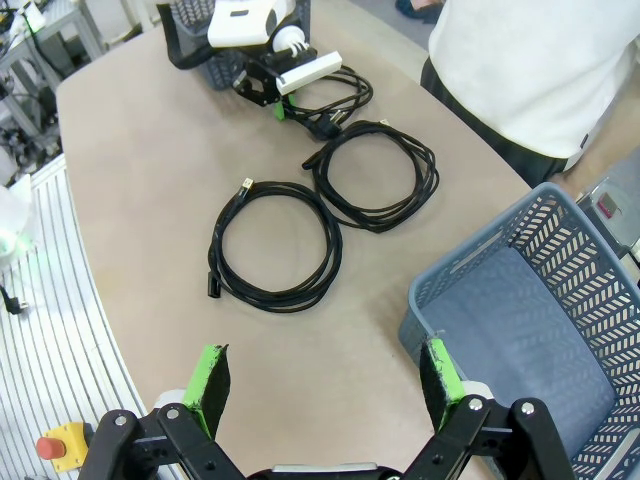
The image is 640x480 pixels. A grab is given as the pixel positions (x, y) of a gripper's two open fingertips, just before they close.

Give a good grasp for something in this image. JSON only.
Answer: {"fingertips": [[314, 232], [344, 222]]}

